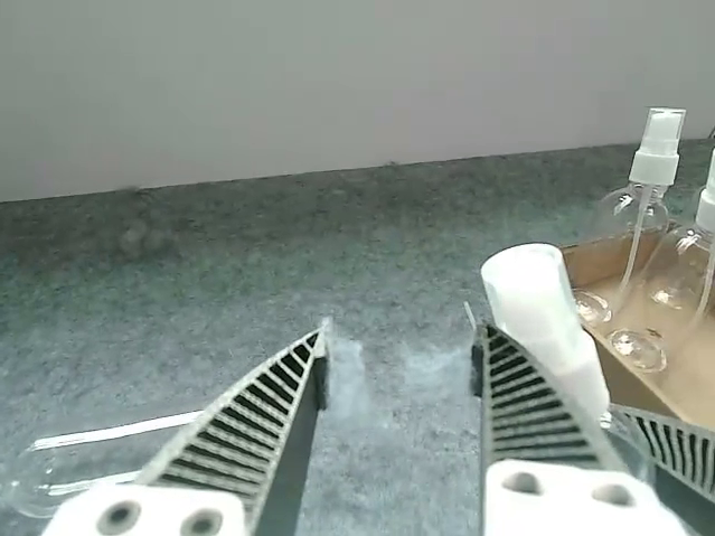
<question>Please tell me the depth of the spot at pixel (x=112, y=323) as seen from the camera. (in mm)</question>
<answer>Maybe 327 mm.</answer>
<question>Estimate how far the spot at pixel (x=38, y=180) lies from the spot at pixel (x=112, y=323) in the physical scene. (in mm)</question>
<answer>It comes to 180 mm.</answer>
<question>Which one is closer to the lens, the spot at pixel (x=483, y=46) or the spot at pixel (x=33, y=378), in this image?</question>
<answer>The spot at pixel (x=33, y=378) is closer to the camera.</answer>
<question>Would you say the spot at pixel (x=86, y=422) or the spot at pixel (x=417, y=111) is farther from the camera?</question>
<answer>The spot at pixel (x=417, y=111) is the more distant one.</answer>
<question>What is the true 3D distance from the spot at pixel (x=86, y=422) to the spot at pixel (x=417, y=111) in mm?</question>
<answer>Estimated: 369 mm.</answer>
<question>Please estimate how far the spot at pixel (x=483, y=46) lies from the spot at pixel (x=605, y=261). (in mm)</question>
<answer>approx 222 mm</answer>
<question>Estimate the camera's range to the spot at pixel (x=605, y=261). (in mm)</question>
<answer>Approximately 370 mm.</answer>
